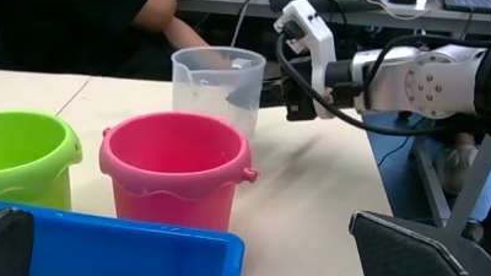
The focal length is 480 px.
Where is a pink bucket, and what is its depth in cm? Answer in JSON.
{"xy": [173, 180], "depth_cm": 32.5}
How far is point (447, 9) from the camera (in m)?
1.038
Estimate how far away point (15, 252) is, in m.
0.088
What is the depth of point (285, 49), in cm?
49.6
